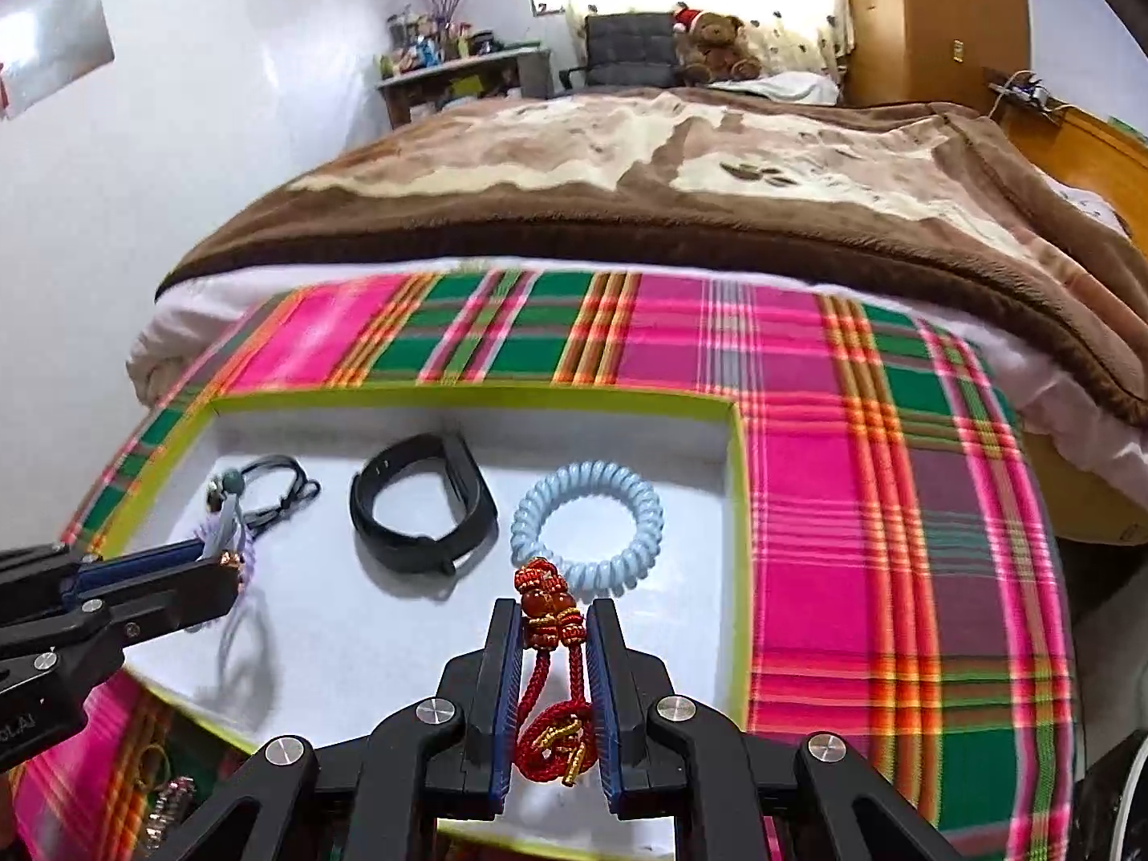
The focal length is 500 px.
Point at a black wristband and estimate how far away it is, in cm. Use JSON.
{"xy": [399, 552], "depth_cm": 16.6}
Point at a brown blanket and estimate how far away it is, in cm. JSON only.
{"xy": [902, 201], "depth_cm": 53.8}
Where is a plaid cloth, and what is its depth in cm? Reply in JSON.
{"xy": [906, 588], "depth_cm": 14.2}
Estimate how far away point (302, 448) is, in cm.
23.1
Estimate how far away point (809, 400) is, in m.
0.204
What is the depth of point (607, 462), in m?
0.195
